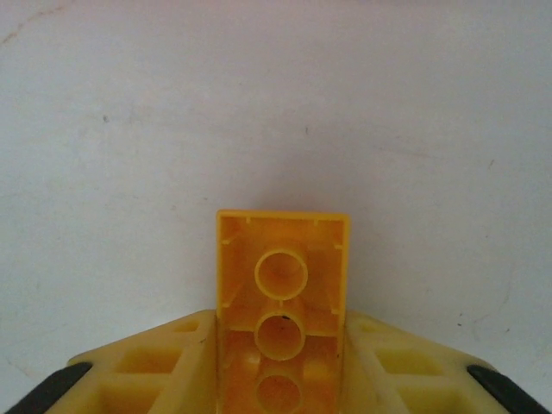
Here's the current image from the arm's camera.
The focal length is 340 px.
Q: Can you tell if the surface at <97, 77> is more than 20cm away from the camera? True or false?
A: False.
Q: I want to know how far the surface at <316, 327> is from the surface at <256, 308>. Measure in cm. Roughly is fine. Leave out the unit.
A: 2
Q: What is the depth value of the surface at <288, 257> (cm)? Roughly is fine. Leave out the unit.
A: 9
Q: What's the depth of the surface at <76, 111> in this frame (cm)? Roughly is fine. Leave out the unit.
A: 11
